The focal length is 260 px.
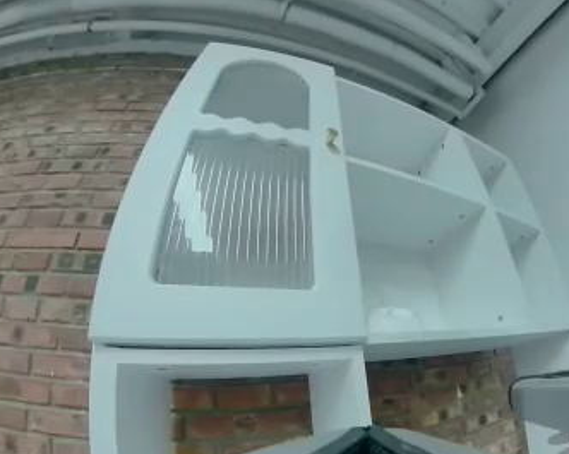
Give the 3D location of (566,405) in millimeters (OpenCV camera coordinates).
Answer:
(127, 75, 53)

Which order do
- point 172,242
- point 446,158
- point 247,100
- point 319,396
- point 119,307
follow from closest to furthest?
point 119,307
point 172,242
point 319,396
point 247,100
point 446,158

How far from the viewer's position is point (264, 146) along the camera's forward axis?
42.6cm

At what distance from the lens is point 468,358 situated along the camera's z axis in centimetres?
58.1

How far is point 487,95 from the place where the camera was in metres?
1.212

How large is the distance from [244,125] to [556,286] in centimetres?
84.8

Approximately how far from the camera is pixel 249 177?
0.380 meters

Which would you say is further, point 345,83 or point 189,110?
point 345,83

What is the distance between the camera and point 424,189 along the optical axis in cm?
49.4

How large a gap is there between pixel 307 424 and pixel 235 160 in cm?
49.9

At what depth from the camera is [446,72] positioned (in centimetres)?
107.0

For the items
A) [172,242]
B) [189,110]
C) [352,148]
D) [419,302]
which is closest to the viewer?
[172,242]

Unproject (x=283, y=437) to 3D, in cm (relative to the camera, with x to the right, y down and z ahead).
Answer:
(-2.6, 40.3, 40.5)

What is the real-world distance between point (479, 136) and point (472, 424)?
147.7 cm

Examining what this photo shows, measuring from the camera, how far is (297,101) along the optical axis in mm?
509

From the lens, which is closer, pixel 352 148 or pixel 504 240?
pixel 504 240

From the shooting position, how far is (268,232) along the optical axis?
33.2cm

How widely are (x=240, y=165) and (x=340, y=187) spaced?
14.4 centimetres

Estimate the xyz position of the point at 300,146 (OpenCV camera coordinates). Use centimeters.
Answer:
(2.3, -12.9, 42.9)

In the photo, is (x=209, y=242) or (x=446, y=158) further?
(x=446, y=158)

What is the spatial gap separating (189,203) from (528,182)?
1313 millimetres

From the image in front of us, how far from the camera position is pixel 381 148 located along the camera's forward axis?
0.783m

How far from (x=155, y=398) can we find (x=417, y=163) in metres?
0.907
